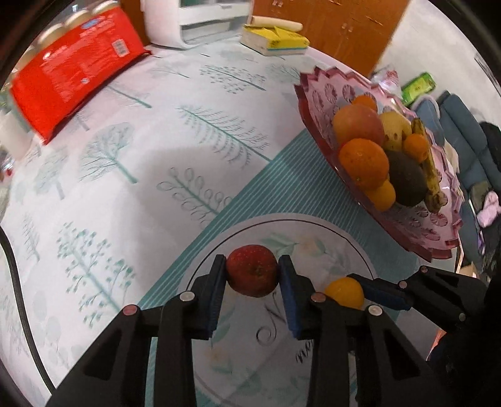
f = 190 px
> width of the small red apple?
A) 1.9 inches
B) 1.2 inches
B)
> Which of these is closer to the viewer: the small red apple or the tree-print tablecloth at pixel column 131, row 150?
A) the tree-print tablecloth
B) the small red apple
B)
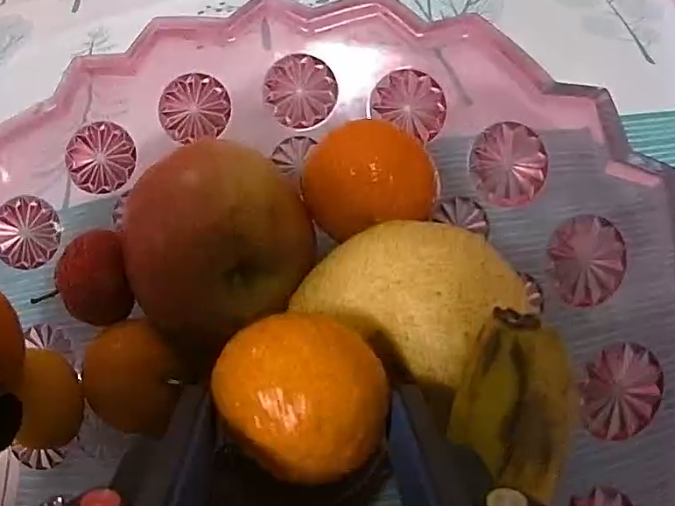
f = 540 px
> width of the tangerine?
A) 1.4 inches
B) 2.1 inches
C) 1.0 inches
A)
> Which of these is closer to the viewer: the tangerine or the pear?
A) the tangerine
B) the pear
A)
